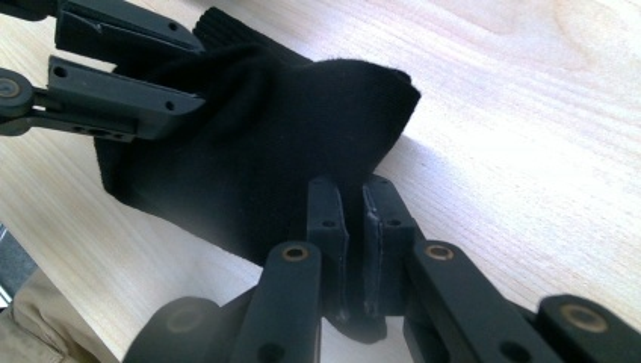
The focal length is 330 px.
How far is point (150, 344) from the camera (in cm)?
4.9
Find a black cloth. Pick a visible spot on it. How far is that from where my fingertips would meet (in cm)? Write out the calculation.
Where the fingertips would meet: pixel (345, 200), depth ~ 11.2 cm
Black cloth: pixel (301, 120), depth ~ 10.3 cm
Ahead = object depth - fingertip depth = 10.3 - 11.2 = -0.9 cm
Right of the fingertips ~ -1.5 cm
Down from the fingertips ~ -2.6 cm
Distance = sqrt(ahead**2 + right**2 + down**2) = sqrt((-0.9)**2 + (-1.5)**2 + (-2.6)**2) = 3.1 cm
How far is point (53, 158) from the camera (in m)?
0.200
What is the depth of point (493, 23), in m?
0.134
